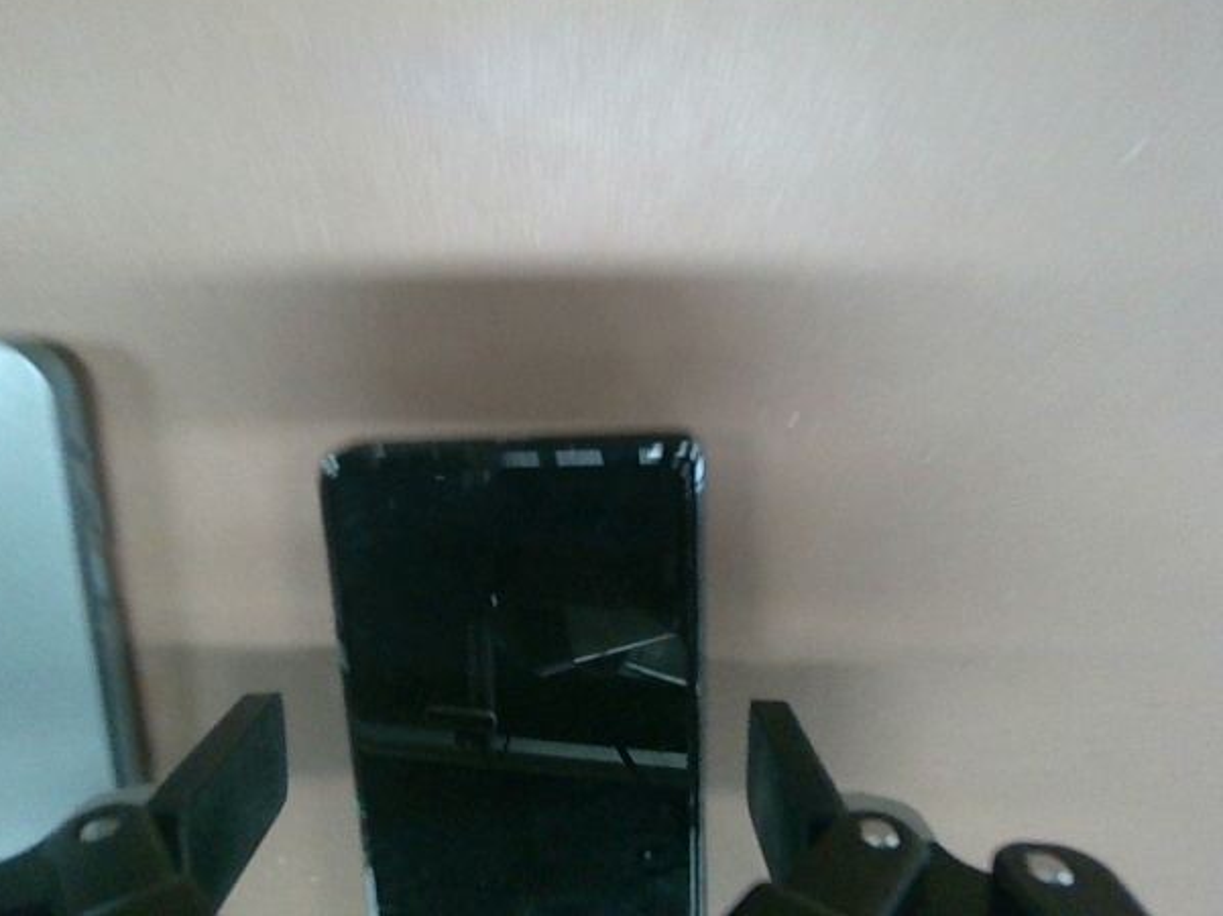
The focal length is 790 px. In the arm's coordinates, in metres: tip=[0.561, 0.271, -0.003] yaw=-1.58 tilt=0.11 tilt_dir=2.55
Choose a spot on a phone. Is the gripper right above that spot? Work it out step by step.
Phone: pixel (515, 652)
Spot straight below the gripper: (525, 717)
Gap right in the image ≈ 0.000 m
Gap up in the image ≈ 0.021 m
Image right, in the arm's axes = (cos(yaw), sin(yaw)) = (cos(-1.58), sin(-1.58)) = (-0.009, -1.000)
Image up, in the arm's axes = (-sin(yaw), cos(yaw)) = (1.000, -0.009)
Move = gap right × image right + gap up × image up = 0.000 × (-0.009, -1.000) + 0.021 × (1.000, -0.009) = (0.021, 0.000) m
Goal = tip + move = (0.561, 0.271) + (0.021, 0.000) = (0.582, 0.271) m
Length of the move = √(0.021² + 0.000²) = 0.021 m
Lined up (within 0.02 m)? 0.021 ≥ 0.02, so no
